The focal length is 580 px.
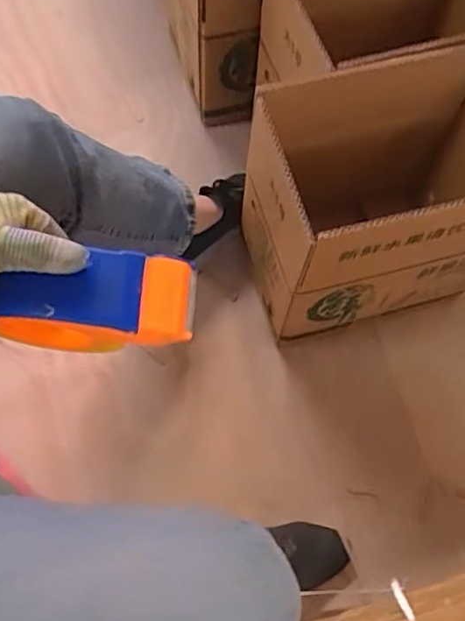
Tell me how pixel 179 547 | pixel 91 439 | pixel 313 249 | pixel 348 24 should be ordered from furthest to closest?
pixel 348 24
pixel 91 439
pixel 313 249
pixel 179 547

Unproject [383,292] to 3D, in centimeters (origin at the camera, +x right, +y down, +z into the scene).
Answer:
(20.8, -2.2, 79.7)

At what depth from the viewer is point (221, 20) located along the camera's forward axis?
0.95 meters

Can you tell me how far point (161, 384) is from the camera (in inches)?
34.33

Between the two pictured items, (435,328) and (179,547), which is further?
(435,328)

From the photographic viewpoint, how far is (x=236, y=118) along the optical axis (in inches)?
42.51

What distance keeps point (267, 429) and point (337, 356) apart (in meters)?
0.16

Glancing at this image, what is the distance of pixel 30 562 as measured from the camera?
330 millimetres

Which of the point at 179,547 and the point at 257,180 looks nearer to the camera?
the point at 179,547

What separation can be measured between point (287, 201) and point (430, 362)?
0.38m

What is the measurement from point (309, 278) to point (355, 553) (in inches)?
15.16

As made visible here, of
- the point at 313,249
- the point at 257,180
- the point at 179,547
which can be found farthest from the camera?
the point at 257,180

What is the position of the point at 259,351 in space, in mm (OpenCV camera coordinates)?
(43, 67, 902)

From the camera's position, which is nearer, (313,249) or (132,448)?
(313,249)

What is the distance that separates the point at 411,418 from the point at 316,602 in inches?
11.93

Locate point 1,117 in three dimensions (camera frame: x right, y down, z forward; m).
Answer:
(-0.197, -0.161, 0.525)

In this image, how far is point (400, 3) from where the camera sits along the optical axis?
2.942 ft

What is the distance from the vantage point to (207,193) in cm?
91.5

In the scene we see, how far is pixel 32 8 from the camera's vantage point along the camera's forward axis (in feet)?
4.31

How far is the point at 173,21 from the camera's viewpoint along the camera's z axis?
1.15m

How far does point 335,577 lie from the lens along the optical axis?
0.73 metres

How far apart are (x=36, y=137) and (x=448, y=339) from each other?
652mm

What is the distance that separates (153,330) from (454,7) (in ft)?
2.37
